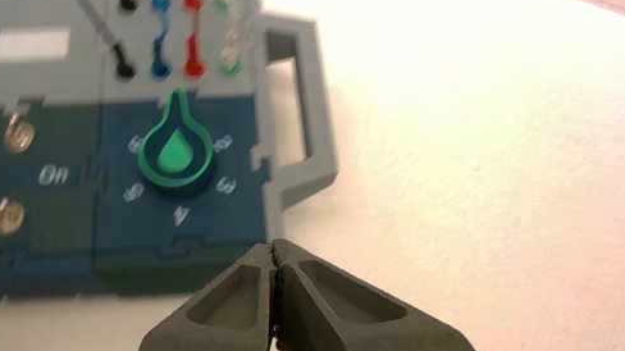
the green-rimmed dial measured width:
4.2 cm.
